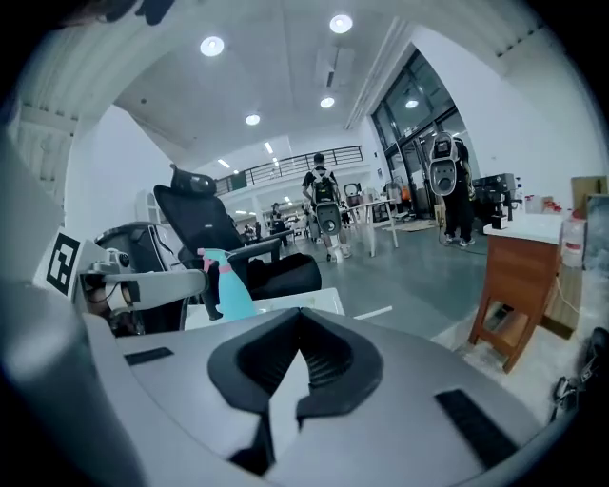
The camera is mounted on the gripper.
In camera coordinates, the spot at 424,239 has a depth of 80 inches.
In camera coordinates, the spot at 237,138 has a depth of 204 inches.
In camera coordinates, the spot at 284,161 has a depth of 229 inches.
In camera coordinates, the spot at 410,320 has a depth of 28 inches.
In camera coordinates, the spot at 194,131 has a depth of 167 inches.
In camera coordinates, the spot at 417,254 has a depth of 62 inches.
